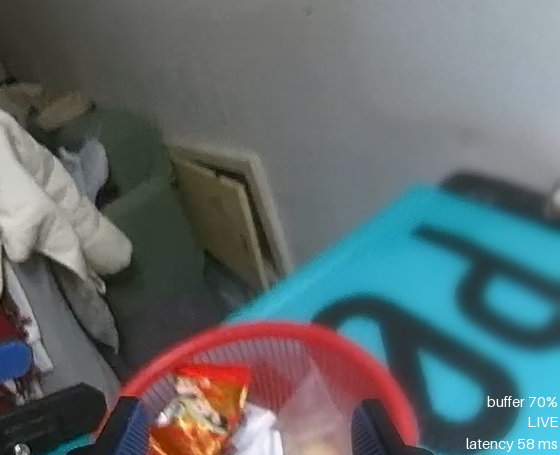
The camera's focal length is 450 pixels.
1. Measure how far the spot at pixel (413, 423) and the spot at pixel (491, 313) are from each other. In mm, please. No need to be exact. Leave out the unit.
147
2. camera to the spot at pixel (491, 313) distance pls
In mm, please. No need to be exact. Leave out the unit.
305
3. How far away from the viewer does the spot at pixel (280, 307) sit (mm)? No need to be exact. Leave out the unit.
363
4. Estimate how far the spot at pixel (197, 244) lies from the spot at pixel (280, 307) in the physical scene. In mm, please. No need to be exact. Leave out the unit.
859
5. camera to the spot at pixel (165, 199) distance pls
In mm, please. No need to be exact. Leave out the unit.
1059
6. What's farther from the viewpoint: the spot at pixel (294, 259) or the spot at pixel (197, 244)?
spot at pixel (197, 244)
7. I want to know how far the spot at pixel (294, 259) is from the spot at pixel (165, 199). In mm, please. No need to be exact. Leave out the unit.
343
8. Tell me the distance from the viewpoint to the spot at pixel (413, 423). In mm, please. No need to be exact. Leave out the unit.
195
